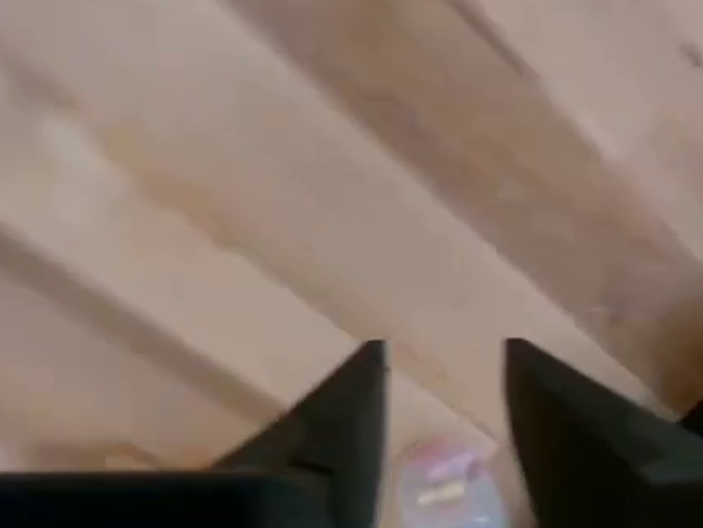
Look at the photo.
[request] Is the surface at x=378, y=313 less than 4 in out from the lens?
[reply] no
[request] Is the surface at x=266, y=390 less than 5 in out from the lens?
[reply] no
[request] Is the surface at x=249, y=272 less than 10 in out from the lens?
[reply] yes
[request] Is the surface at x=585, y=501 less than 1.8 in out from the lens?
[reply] no
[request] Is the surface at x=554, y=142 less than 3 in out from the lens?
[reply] no
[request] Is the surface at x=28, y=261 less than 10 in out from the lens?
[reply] yes
